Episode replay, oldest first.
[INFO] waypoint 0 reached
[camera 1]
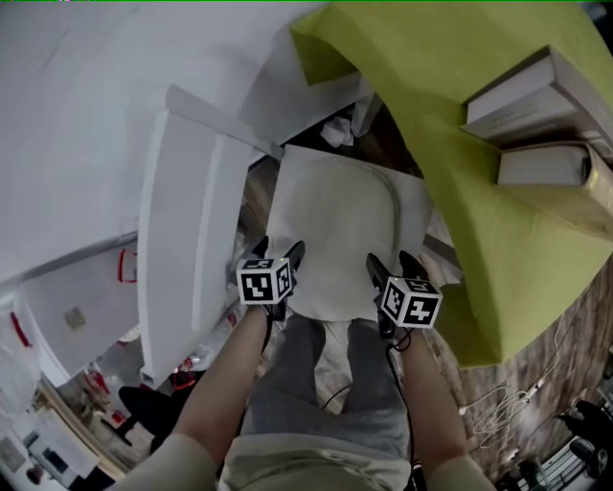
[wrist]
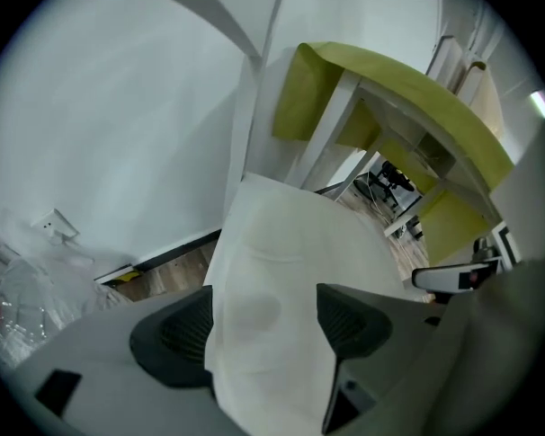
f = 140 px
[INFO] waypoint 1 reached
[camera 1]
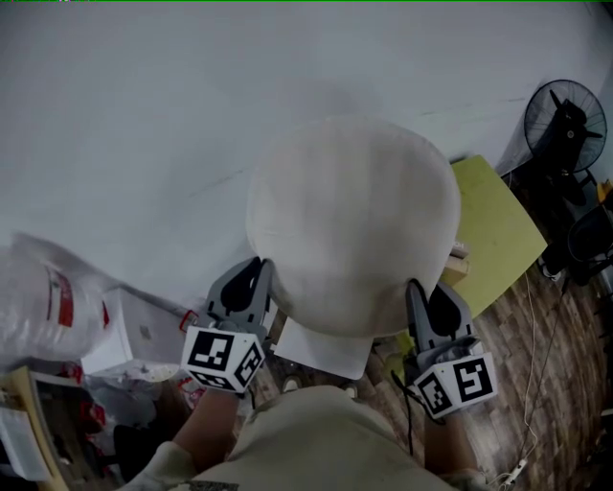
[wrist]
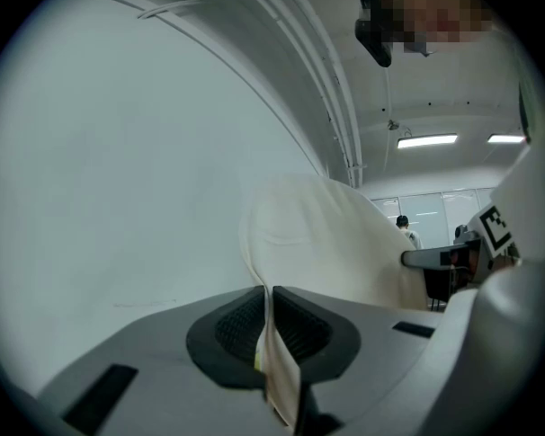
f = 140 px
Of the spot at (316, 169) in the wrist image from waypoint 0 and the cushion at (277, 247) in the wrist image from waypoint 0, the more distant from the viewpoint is the spot at (316, 169) in the wrist image from waypoint 0.
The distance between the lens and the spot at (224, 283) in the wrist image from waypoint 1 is 42.7 centimeters.
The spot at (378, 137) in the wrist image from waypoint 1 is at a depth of 228.5 centimeters.
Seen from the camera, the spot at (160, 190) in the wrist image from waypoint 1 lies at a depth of 29.1 centimeters.
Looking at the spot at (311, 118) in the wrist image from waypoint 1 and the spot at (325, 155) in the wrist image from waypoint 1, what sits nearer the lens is the spot at (311, 118) in the wrist image from waypoint 1.
